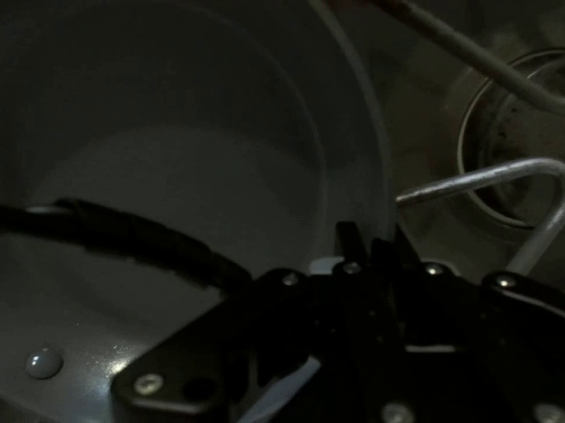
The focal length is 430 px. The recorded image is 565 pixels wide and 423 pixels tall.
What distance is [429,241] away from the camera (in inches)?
9.09

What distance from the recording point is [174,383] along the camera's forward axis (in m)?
0.084

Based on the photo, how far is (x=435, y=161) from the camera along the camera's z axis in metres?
0.224

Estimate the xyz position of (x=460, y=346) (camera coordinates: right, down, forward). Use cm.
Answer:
(3.8, 2.9, 9.1)

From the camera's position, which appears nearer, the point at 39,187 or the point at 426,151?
the point at 39,187

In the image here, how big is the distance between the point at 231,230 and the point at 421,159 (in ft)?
0.347

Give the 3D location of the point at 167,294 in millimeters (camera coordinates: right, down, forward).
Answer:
(-54, 39, 206)

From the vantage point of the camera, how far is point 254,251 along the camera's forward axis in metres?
0.198

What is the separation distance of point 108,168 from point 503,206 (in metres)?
0.189

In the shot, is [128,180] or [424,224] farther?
[424,224]

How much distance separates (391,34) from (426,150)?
60 mm

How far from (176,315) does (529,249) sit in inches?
6.42

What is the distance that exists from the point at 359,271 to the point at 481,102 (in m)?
0.137

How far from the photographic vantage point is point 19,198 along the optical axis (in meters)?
0.191

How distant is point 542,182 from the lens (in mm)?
210

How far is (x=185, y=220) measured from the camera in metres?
0.195

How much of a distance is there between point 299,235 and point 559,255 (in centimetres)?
15.2

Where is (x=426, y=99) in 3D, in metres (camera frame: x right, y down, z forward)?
(0.073, -0.057, 0.217)

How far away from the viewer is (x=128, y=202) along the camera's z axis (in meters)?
0.192

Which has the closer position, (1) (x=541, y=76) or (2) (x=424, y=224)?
(1) (x=541, y=76)

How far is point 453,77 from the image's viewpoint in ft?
0.703
